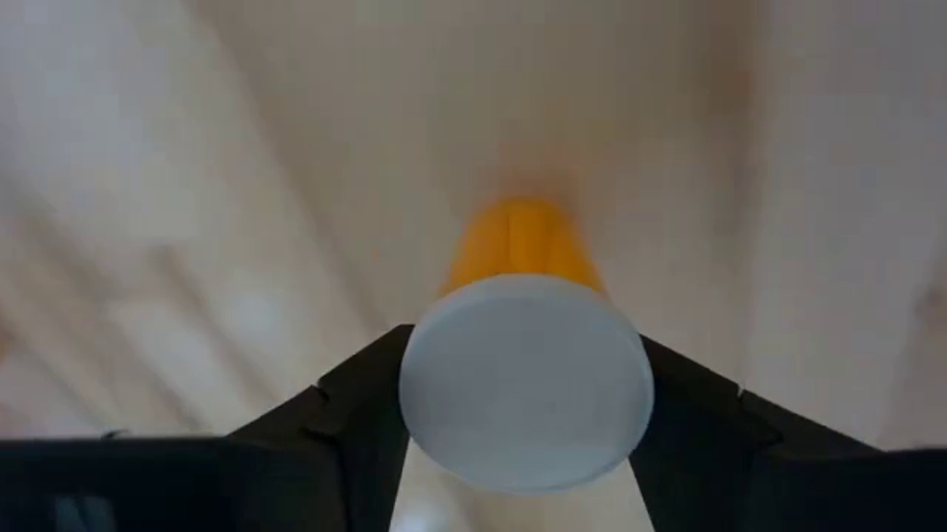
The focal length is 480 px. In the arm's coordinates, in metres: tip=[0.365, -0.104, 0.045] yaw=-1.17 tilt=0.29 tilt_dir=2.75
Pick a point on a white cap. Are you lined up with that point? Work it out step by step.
White cap: at (526, 383)
Where the gripper would land: (521, 354)
Gap right in the image ≈ 0.003 m
Gap up in the image ≈ 0.018 m (as if seen from straight overhead; perspective puts the point's pixel below the landing spot)
Image right, in the arm's axes = (cos(yaw), sin(yaw)) = (cos(-1.17), sin(-1.17)) = (0.390, -0.921)
Image up, in the arm's axes = (-sin(yaw), cos(yaw)) = (0.921, 0.390)
Move = gap right × image right + gap up × image up = 0.003 × (0.390, -0.921) + 0.018 × (0.921, 0.390) = (0.018, 0.004) m
Target = tip + move = (0.365, -0.104) + (0.018, 0.004) = (0.383, -0.100) m
Distance to move = √(0.018² + 0.004²) = 0.018 m
Lined up (within 0.02 m)? 0.018 < 0.02, so yes
